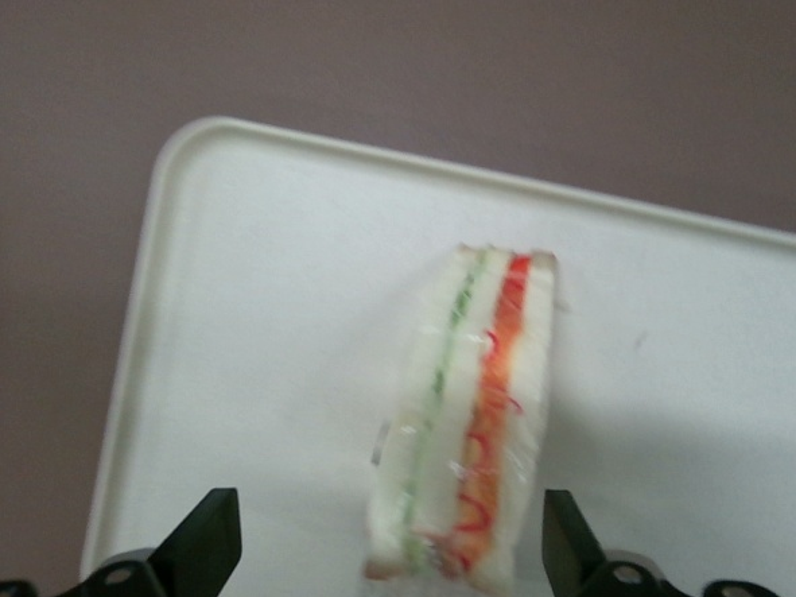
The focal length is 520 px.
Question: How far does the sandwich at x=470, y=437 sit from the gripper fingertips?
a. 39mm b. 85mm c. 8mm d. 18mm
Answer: a

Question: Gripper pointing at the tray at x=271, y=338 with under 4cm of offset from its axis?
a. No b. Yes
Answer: a

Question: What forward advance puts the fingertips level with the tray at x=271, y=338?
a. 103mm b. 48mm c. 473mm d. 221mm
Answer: a

